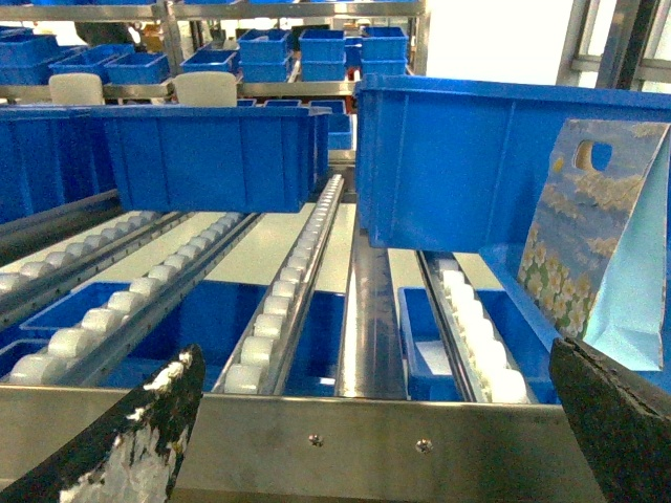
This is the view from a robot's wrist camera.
direct distance the surface at (455, 227)–the surface at (284, 460) ... 29.8 cm
the surface at (83, 238) camera distance ... 61.0 cm
foreground pick, the surface at (284, 460) vs the surface at (639, 415) ... the surface at (639, 415)
farthest of the surface at (436, 89) and the surface at (21, 177) ... the surface at (21, 177)
camera depth of the surface at (455, 227) ... 44.1 cm
d(the surface at (83, 238), the surface at (639, 415)) ... 68.9 cm
the surface at (429, 117) distance to camera ... 39.8 cm
